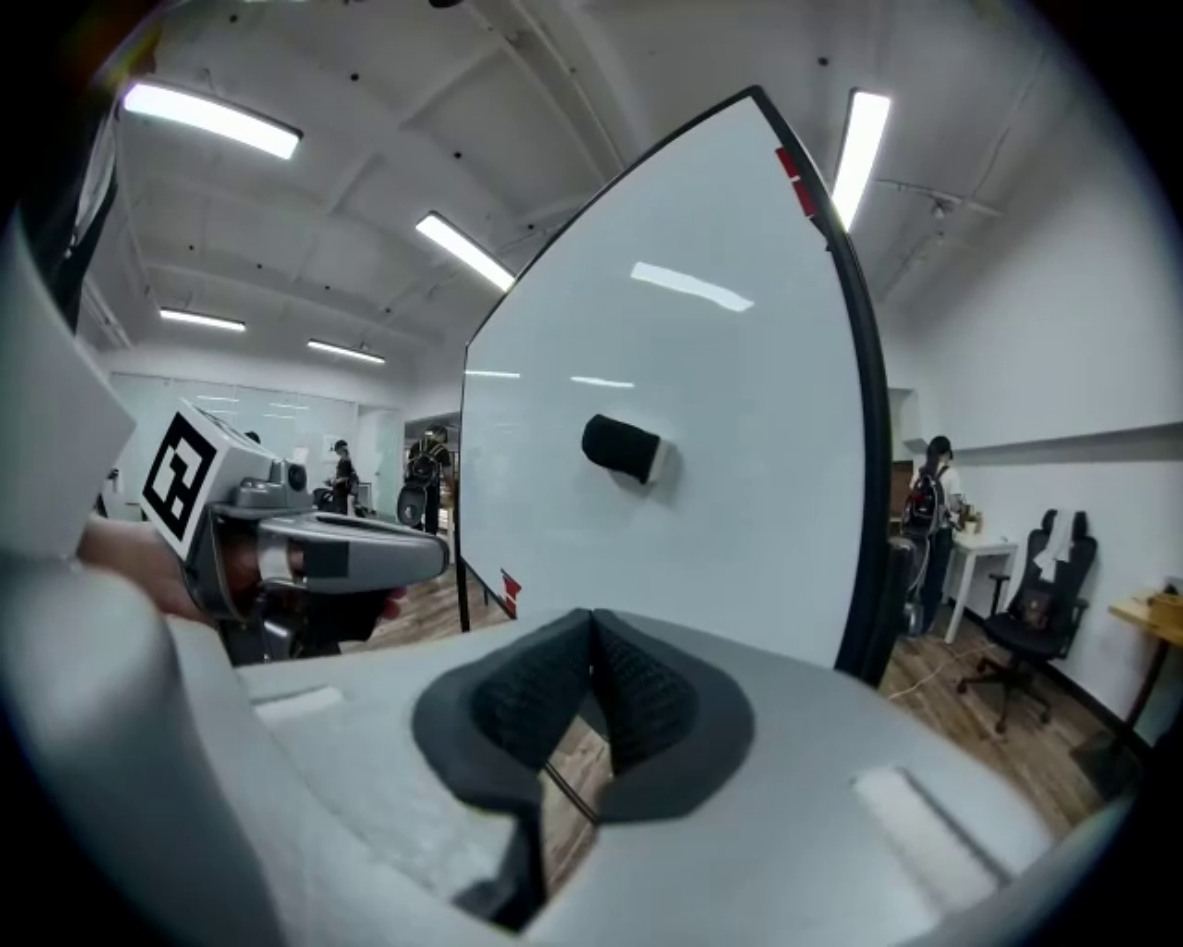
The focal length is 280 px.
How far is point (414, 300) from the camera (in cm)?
370.9
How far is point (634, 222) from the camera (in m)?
0.344
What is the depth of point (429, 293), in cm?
355.9
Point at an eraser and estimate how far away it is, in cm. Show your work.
Location: (620, 444)
Opposite edges: (613, 471), (633, 425)
Size in the image = sqrt((633 - 613)^2 + (471 - 425)^2) = 50 px
Physical size: about 5.8 cm
Depth = focal length * physical size / size in the image = 280 * 5.8 / 50 = 32.5 cm
